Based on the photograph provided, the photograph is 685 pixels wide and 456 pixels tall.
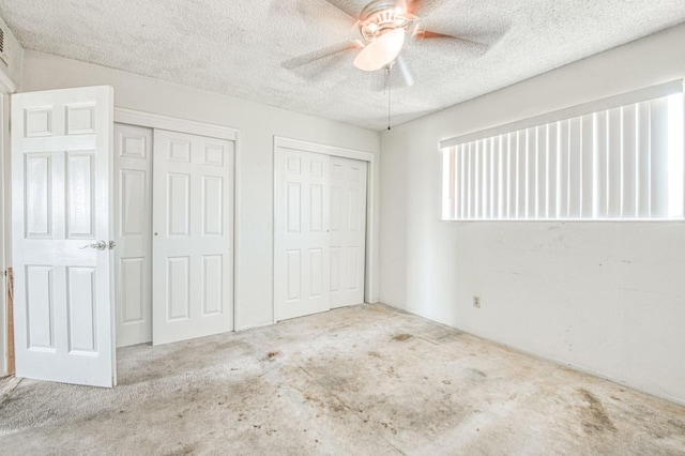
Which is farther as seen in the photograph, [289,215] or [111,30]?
[289,215]

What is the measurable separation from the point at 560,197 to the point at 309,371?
248 cm

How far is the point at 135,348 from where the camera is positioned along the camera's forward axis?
284 centimetres

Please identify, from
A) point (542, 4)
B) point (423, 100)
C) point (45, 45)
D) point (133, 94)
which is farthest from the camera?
point (423, 100)

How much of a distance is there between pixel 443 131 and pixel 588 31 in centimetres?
158

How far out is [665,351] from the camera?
2.11 meters

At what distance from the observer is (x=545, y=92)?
271 cm

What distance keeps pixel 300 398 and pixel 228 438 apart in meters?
0.50

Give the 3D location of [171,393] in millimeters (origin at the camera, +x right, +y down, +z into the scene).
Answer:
(-1140, 1105, 2117)

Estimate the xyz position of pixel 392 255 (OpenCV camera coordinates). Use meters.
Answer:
(0.68, 0.37, 4.31)

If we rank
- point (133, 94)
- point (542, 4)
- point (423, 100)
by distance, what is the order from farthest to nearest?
1. point (423, 100)
2. point (133, 94)
3. point (542, 4)

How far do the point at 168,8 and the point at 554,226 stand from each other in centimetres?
321

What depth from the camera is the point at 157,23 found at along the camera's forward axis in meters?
2.05

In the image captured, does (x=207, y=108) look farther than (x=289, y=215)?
No

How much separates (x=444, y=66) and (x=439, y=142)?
3.78 feet

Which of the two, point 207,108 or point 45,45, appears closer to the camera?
point 45,45

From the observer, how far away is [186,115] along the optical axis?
3.03 meters

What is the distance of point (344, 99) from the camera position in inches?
129

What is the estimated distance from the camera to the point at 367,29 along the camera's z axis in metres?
1.90

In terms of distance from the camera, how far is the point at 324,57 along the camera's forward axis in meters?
2.45

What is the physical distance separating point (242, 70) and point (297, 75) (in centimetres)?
46

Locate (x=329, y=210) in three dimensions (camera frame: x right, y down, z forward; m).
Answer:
(-0.17, -0.23, 4.10)

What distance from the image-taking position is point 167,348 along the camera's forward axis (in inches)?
112
